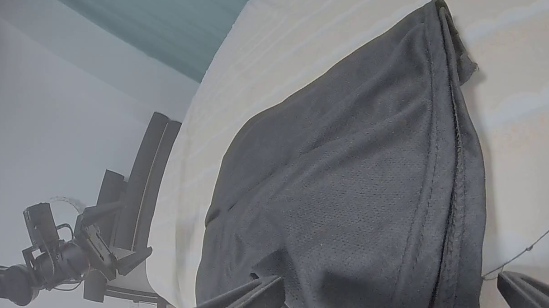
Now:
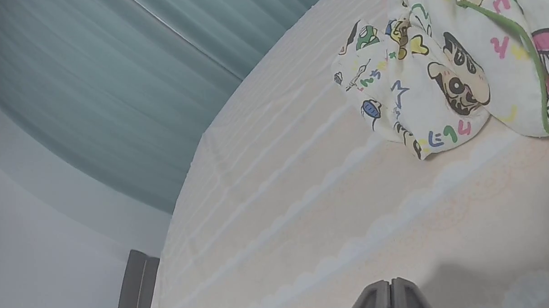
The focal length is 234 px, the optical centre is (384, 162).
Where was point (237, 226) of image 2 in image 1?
[296, 32]
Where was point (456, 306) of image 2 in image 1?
[468, 22]
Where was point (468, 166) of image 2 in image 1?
out of view
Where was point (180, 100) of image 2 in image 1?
out of view
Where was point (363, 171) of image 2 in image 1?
out of view
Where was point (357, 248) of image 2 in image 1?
[407, 9]
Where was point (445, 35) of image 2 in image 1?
out of view
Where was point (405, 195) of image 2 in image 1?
out of view
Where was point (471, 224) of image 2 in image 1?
out of view
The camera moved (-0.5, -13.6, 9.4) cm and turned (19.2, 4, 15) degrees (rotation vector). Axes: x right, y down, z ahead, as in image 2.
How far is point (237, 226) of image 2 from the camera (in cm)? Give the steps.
Match in image 1: (296, 32)
Lens distortion: too large to triangulate
Depth by eye ≈ 28.9 cm
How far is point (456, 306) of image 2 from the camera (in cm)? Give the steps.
Match in image 1: (468, 22)
Lens distortion: too large to triangulate
Depth by eye ≈ 10.3 cm
